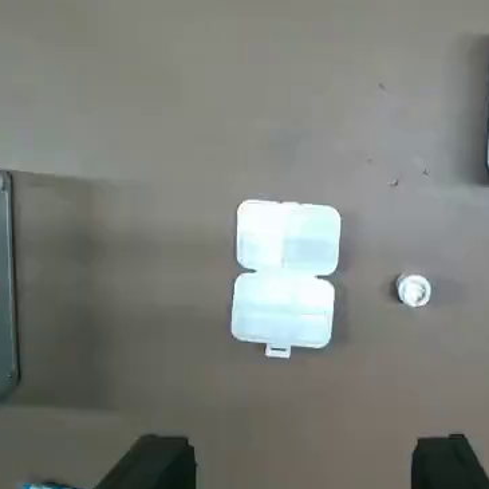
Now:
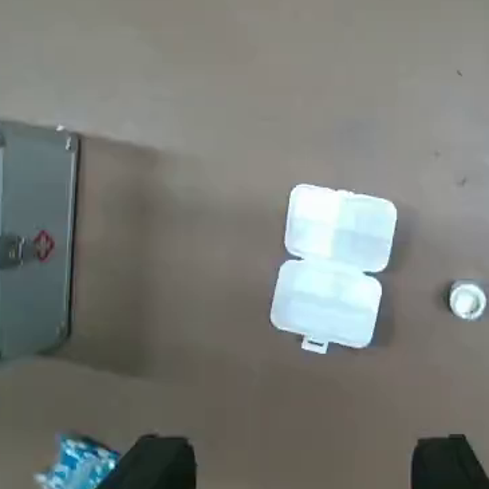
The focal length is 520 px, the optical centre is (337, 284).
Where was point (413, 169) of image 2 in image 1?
[349, 176]
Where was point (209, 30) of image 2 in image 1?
[138, 60]
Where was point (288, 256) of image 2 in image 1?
[242, 270]
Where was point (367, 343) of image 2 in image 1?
[327, 343]
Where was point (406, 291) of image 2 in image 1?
[356, 289]
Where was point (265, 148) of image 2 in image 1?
[207, 169]
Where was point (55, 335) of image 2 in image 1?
[6, 380]
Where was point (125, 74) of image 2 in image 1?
[54, 108]
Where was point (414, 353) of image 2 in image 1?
[371, 346]
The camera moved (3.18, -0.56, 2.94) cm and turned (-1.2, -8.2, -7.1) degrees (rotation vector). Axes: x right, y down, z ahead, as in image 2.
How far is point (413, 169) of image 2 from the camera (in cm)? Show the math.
Match in image 1: (349, 176)
Lens distortion: small
Without the rotation = (349, 176) rotated by (1.2, 8.2, 7.1) degrees = (439, 170)
Shift in x = 439 − 413 = 26 px
Pixels from centre = 439 − 337 = 102 px
Depth = (focal length × move right − pixels from centre × move ahead) / shift = (520 × 3.18 − 102 × 2.94) / 26 = (1653.6 − 299.88) / 26 = 1353.72 / 26 = 52.1 cm
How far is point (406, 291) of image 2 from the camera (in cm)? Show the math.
Match in image 1: (356, 289)
Lens distortion: small
Without the rotation = (356, 289) rotated by (1.2, 8.2, 7.1) degrees = (431, 285)
Shift in x = 431 − 406 = 25 px
Pixels from centre = 431 − 337 = 94 px
Depth = (focal length × move right − pixels from centre × move ahead) / shift = (520 × 3.18 − 94 × 2.94) / 25 = (1653.6 − 276.36) / 25 = 1377.24 / 25 = 55.1 cm
